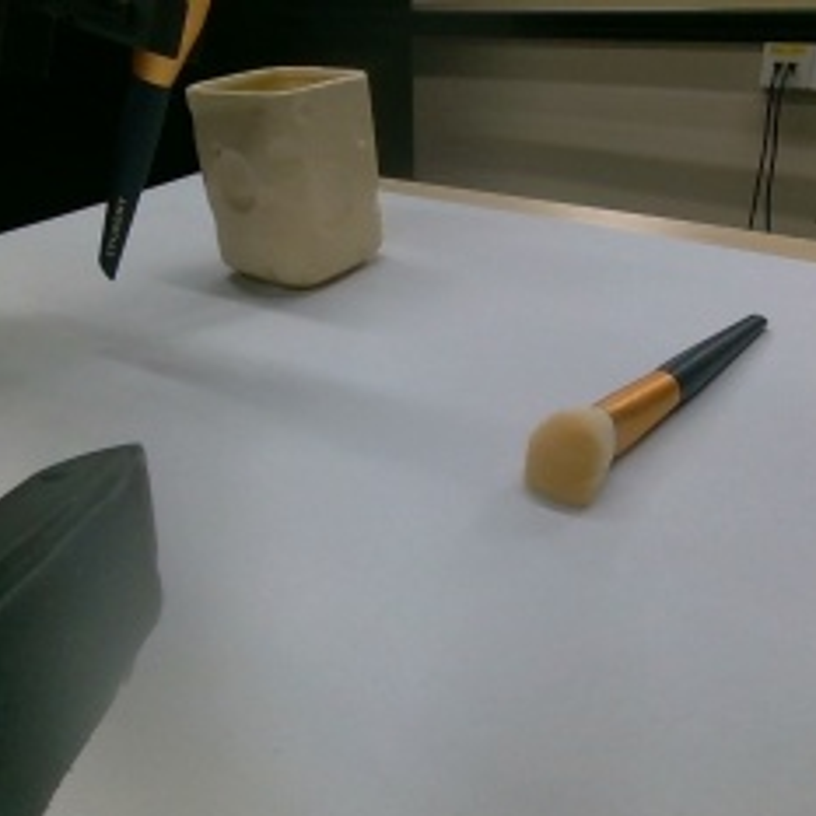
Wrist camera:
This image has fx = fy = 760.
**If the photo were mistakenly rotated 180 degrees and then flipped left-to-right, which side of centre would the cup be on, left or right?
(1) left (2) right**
(1) left

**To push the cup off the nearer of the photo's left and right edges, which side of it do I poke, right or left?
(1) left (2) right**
(2) right

